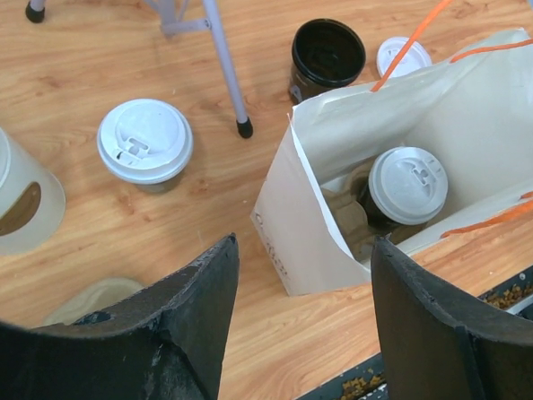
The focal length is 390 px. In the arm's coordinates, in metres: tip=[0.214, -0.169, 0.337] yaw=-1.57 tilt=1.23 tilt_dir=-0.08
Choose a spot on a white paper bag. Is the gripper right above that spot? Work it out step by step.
White paper bag: at (464, 109)
Spot straight below the gripper: (243, 301)
Offset right in the picture ~ 0.190 m
Offset up in the picture ~ 0.175 m
Picture right, in the arm's axes = (cos(yaw), sin(yaw)) = (cos(-1.57), sin(-1.57)) = (0.001, -1.000)
Picture up, in the arm's axes = (-sin(yaw), cos(yaw)) = (1.000, 0.001)
Move = offset right * picture right + offset up * picture up = 0.190 * (0.001, -1.000) + 0.175 * (1.000, 0.001) = (0.175, -0.190) m
New position = tip + move = (0.214, -0.169) + (0.175, -0.190) = (0.389, -0.359) m
Length of the move = sqrt(0.175**2 + (-0.190)**2) = 0.258 m
Lined up (within 0.02 m)? 0.258 >= 0.02, so no
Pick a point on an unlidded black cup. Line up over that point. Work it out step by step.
Unlidded black cup: at (326, 47)
Spot straight below the gripper: (243, 301)
Offset right in the picture ~ 0.080 m
Offset up in the picture ~ 0.313 m
Picture right, in the arm's axes = (cos(yaw), sin(yaw)) = (cos(-1.57), sin(-1.57)) = (0.001, -1.000)
Picture up, in the arm's axes = (-sin(yaw), cos(yaw)) = (1.000, 0.001)
Move = offset right * picture right + offset up * picture up = 0.080 * (0.001, -1.000) + 0.313 * (1.000, 0.001) = (0.313, -0.080) m
New position = tip + move = (0.214, -0.169) + (0.313, -0.080) = (0.527, -0.249) m
Length of the move = sqrt(0.313**2 + (-0.080)**2) = 0.323 m
Lined up already (within 0.02 m)? 0.323 >= 0.02, so no
